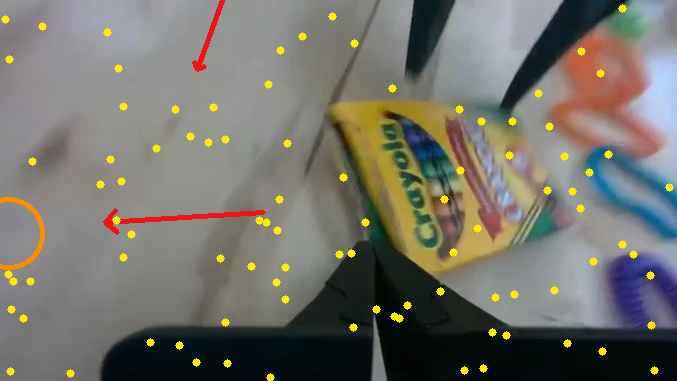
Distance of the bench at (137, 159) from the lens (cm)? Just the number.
12.4
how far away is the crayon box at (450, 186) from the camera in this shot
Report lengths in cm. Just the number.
13.4
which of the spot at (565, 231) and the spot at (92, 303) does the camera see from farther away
spot at (565, 231)
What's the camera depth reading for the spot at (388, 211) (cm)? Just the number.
12.2
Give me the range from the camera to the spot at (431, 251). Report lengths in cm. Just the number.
12.1
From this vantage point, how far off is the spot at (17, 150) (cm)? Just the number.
11.4
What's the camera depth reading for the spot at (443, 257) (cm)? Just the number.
12.2
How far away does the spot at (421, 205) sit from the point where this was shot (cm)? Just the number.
12.6
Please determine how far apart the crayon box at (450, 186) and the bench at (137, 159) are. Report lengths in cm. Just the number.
11.8
